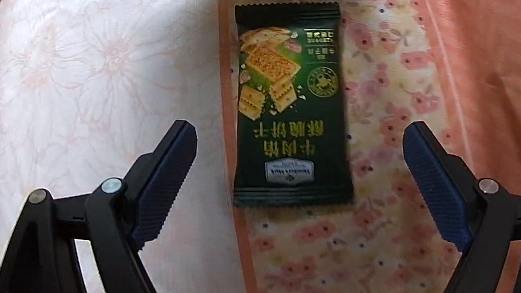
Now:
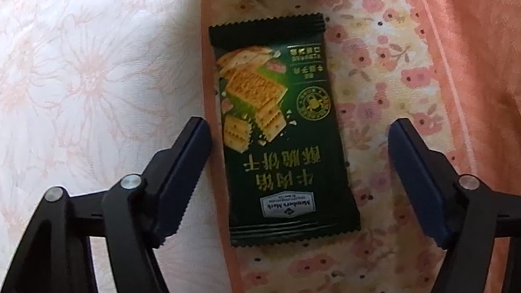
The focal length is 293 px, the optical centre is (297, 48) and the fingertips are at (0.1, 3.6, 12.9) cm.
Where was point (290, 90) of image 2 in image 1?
[303, 68]
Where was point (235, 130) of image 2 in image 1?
[250, 99]
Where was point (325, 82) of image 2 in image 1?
[334, 64]
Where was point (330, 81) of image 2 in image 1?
[339, 63]
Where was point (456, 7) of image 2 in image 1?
out of view
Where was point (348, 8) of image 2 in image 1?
out of view
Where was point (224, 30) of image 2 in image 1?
[249, 10]
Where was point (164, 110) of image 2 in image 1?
[183, 87]
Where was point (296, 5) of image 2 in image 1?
out of view
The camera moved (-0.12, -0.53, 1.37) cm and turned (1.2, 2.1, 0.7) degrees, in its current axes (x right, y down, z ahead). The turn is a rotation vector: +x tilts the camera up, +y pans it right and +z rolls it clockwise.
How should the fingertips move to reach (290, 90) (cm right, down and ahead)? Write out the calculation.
In image 1: (303, 68)
Lens distortion: small
Corrected for the turn = (303, 68) rotated by (-1.2, -2.1, -0.7) degrees = (293, 74)
Shift in y = 74 - 90 = -16 px
Pixels from centre = 74 - 48 = 26 px
Depth = (focal length * move down - pixels from centre * move ahead) / shift = (293 * (-0.53) - 26 * 1.37) / (-16) = (-155.29 - 35.62) / (-16) = -190.91 / (-16) = 11.9 cm
Right of the camera = (x - centre x) * depth / focal length = (290 - 297) * 11.9 / 293 = -0.3 cm
Down from the camera = (y - centre y) * depth / focal length = (90 - 48) * 11.9 / 293 = 1.7 cm
From the fingertips = (right, down, depth) - fingertips = (-0.3, 1.7, 11.9) - (0.1, 3.6, 12.9) = (-0.4, -1.9, -1.0) cm
Between the fingers? no
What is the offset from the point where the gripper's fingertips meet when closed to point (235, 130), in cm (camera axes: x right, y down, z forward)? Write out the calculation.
In image 1: (250, 99)
Lens distortion: too large to triangulate
Estimated depth: about 11.1 cm
Right of the camera: about -2.5 cm
Down from the camera: about 3.2 cm
From the fingertips = (right, down, depth) - fingertips = (-2.5, 3.2, 11.1) - (0.1, 3.6, 12.9) = (-2.6, -0.4, -1.8) cm
Between the fingers? maybe
